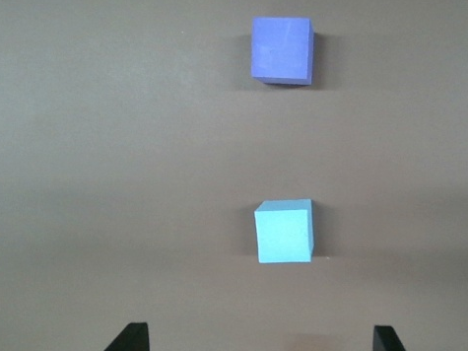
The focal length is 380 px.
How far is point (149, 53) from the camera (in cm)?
47.0
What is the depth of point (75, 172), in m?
0.510
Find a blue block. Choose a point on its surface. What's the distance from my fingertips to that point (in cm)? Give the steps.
Where the fingertips would meet: at (265, 333), depth ≈ 16.4 cm
Blue block: at (282, 59), depth ≈ 39.5 cm
Forward = object depth - fingertip depth = 39.5 - 16.4 = 23.1 cm
Right of the fingertips ≈ 0.3 cm
Down from the fingertips ≈ -20.0 cm
Distance = √(forward² + right² + down²) = √(23.1² + 0.3² + (-20.0)²) = 30.6 cm
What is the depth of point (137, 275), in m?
0.527
